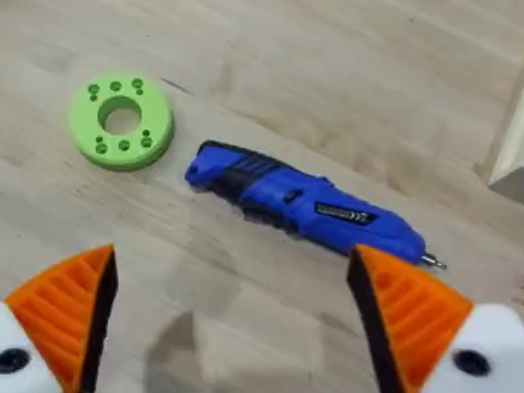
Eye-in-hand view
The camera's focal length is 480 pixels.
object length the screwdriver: 8.0 in
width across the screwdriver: 2.0 in
